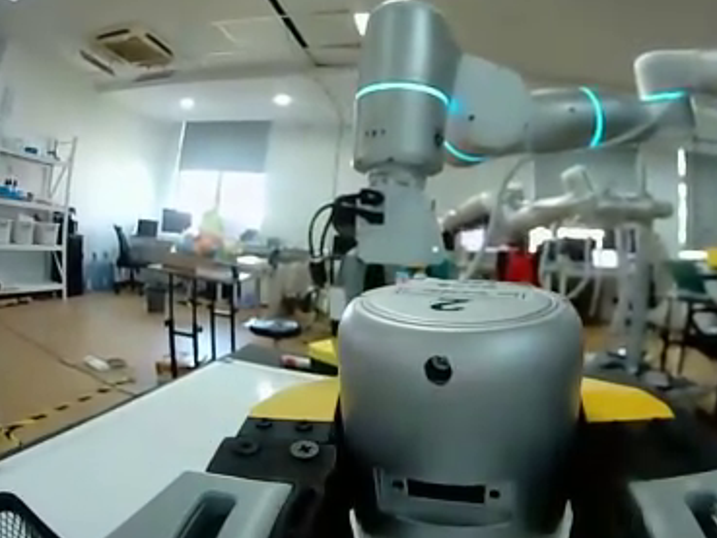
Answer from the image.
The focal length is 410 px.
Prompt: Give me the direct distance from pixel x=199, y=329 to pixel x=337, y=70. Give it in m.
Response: It comes to 2.79 m.

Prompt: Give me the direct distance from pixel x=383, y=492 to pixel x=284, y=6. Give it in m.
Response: It comes to 3.28 m.

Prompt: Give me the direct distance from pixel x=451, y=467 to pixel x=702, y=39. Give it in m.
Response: It comes to 3.53 m.

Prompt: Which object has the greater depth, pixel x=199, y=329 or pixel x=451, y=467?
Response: I think pixel x=199, y=329.

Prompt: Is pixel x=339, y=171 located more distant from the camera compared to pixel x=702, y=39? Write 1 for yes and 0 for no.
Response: 1

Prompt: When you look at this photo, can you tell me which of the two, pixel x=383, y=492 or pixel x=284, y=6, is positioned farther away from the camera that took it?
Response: Pixel x=284, y=6 sits farther back.

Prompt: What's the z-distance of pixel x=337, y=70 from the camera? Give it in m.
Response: Pixel x=337, y=70 sits about 3.66 m away.

